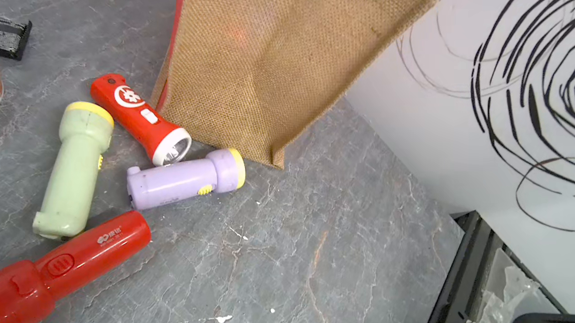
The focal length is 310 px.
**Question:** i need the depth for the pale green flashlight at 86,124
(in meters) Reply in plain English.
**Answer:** From the lens, the pale green flashlight at 86,124 is about 0.286 m away.

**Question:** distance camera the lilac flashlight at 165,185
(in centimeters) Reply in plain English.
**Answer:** The depth of the lilac flashlight at 165,185 is 30.2 cm.

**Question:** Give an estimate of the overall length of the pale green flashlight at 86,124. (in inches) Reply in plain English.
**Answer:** The longest measurement of the pale green flashlight at 86,124 is around 4.8 in.

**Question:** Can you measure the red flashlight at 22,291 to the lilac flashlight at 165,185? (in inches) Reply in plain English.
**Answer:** Going straight from the red flashlight at 22,291 to the lilac flashlight at 165,185 covers 5.4 in.

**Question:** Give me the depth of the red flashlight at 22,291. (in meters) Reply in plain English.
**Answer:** The red flashlight at 22,291 appears at a camera distance of 0.212 m.

